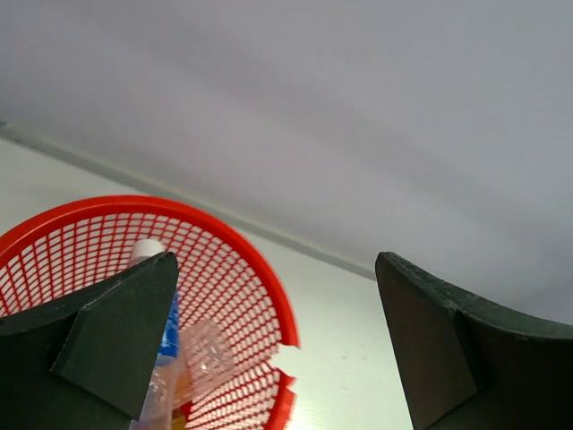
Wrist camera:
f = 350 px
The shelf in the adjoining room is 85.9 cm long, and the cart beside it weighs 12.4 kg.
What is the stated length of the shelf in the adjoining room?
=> The stated length of the shelf is 85.9 cm.
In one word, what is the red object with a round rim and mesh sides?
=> Basket
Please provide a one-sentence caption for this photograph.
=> Two black gripper fingers are seen above a red mesh basket containing clear plastic items.
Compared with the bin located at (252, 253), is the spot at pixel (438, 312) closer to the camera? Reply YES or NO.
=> YES
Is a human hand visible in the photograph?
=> No, none is visible.
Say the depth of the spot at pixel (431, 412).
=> around 92 millimeters
